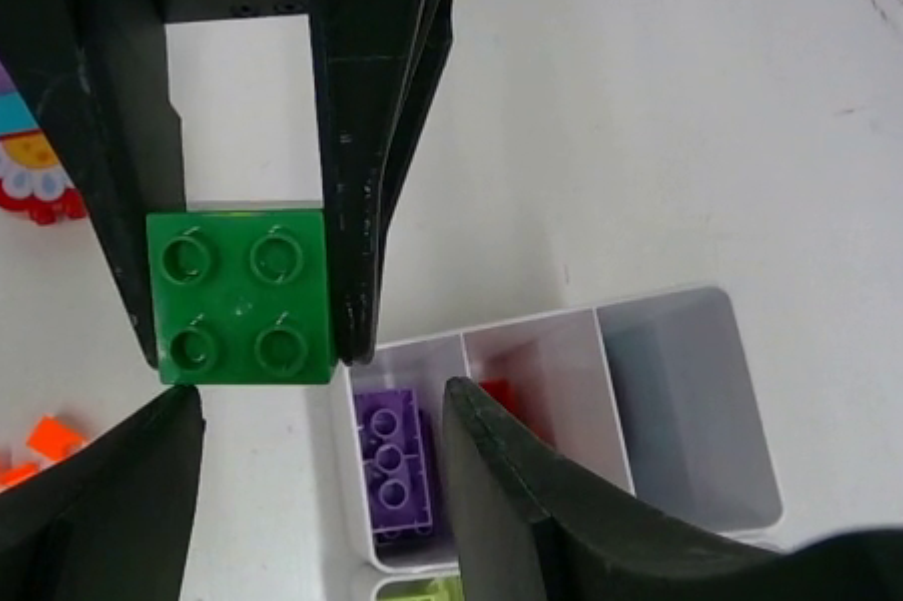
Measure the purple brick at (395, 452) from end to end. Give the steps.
Real span: about 6.7 cm
Endpoints: (388, 391), (406, 538)
Span in the image = sqrt((406 - 388)^2 + (538 - 391)^2) = 148 px
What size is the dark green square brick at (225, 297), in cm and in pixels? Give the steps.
Real span: about 3.1 cm
Endpoints: (154, 300), (326, 295)
Span in the image = sqrt((326 - 154)^2 + (300 - 295)^2) = 172 px
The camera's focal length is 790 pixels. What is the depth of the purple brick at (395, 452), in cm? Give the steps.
Depth = focal length * real span / span in the image = 790 * 6.7 / 148 = 35.8 cm
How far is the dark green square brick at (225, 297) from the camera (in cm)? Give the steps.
Depth = focal length * real span / span in the image = 790 * 3.1 / 172 = 14.2 cm
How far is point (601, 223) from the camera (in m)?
0.457
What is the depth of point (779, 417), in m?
0.443
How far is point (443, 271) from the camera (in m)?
0.435
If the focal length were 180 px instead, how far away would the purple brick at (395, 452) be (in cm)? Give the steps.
Depth = focal length * real span / span in the image = 180 * 6.7 / 148 = 8.1 cm
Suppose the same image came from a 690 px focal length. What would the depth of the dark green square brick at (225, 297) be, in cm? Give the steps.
Depth = focal length * real span / span in the image = 690 * 3.1 / 172 = 12.4 cm
